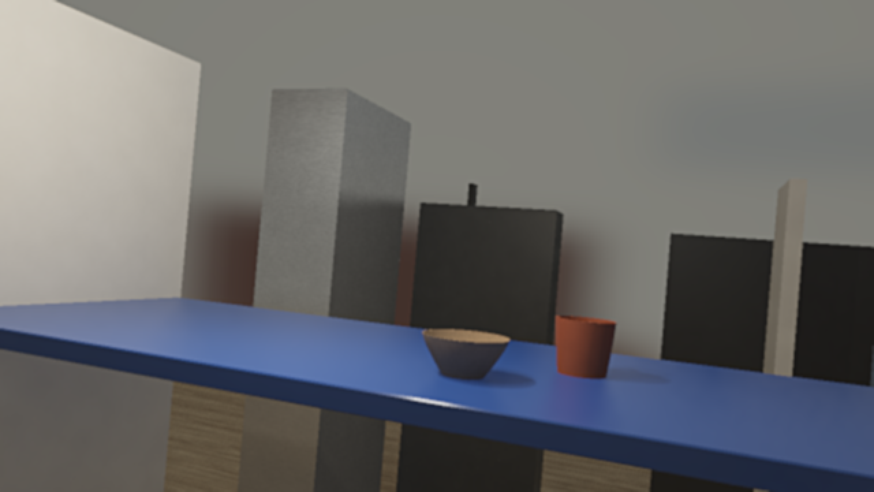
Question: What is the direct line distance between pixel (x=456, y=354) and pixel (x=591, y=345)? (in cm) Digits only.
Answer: 21.5

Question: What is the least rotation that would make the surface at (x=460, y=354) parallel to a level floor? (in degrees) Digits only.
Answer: 62

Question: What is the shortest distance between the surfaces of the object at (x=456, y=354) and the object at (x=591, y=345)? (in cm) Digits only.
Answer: 10.0

